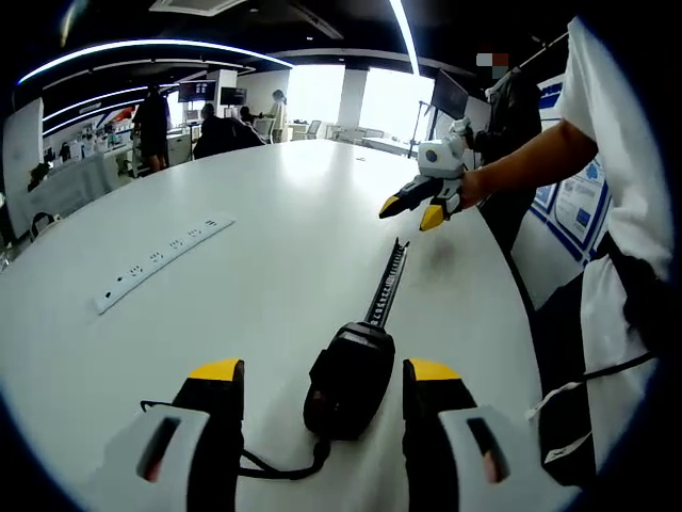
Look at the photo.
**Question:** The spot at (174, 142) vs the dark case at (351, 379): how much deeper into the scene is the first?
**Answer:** Approximately 1981 mm.

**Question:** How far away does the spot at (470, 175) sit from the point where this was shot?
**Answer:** Approximately 345 mm.

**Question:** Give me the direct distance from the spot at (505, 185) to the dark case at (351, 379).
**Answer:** Approximately 438 mm.

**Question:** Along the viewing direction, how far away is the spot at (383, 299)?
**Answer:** Approximately 273 mm.

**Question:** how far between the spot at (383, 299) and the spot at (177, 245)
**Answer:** Approximately 323 mm.

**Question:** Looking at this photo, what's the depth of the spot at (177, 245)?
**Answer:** Approximately 302 mm.

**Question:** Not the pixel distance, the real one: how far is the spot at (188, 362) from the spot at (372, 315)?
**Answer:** Approximately 204 mm.

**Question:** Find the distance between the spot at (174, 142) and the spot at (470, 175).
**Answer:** Approximately 3227 mm.

